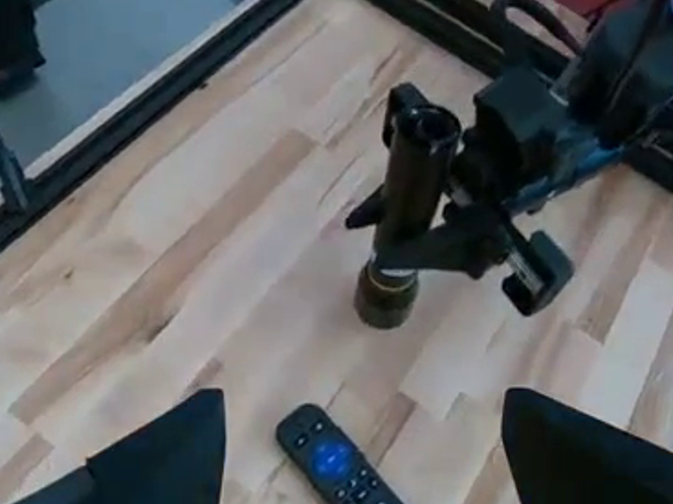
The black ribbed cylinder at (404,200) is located 28 cm from the end effector's fingertips.
